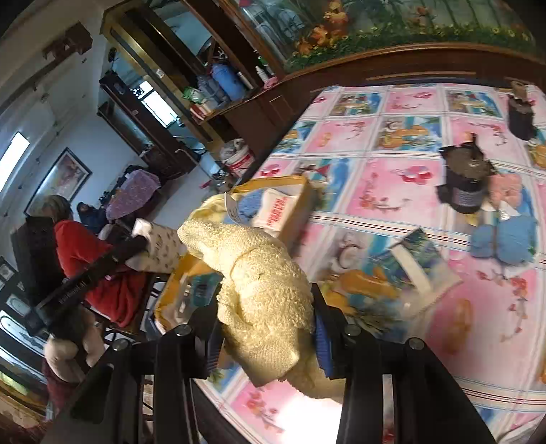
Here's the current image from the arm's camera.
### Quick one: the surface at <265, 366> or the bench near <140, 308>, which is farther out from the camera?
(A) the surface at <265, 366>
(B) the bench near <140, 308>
B

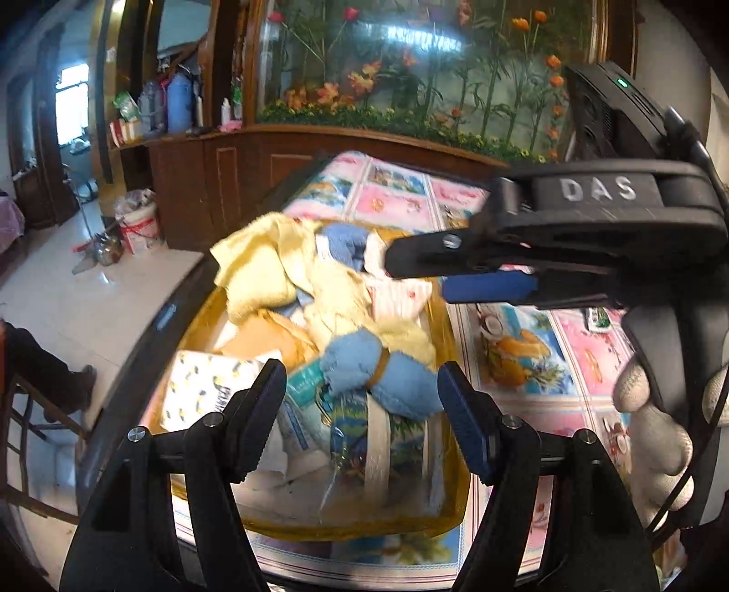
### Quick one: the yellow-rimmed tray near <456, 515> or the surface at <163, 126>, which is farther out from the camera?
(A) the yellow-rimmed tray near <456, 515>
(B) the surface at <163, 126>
B

